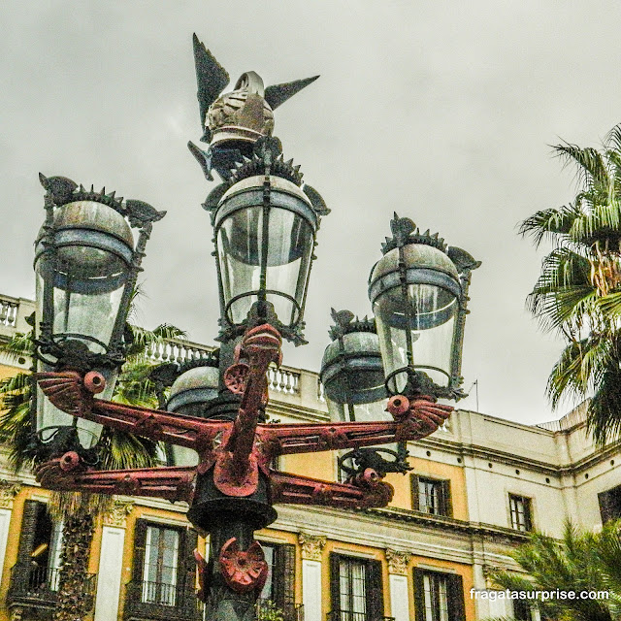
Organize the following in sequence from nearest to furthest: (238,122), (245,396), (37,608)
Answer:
(245,396)
(238,122)
(37,608)

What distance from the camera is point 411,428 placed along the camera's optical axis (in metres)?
5.12

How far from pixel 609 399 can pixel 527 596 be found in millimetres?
5004

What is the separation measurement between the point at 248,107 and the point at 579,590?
12.5 meters

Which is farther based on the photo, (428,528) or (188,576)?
(428,528)

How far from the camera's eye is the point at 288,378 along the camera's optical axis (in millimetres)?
28312

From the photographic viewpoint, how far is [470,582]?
28312 millimetres

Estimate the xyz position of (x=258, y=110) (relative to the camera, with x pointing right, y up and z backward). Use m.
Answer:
(-0.37, 1.44, -7.00)

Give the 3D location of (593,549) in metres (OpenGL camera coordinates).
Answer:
(4.47, -3.78, -15.45)

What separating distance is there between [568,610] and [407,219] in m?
11.7

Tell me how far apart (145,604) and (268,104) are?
17.8 m

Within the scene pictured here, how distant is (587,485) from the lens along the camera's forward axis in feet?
101

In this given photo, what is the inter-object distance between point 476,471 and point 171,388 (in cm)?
2348

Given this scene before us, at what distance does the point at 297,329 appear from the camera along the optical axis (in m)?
5.27

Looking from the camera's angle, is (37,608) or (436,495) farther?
(436,495)

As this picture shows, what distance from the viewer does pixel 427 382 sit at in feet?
17.9

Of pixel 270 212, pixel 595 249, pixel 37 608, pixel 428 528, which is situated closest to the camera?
pixel 270 212

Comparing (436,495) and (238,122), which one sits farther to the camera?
(436,495)

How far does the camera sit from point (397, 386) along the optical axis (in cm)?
564

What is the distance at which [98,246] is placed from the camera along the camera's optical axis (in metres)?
5.53

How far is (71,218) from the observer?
558 centimetres

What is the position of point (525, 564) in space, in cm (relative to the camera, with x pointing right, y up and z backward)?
(416, -491, -1891)

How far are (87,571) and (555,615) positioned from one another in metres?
10.8
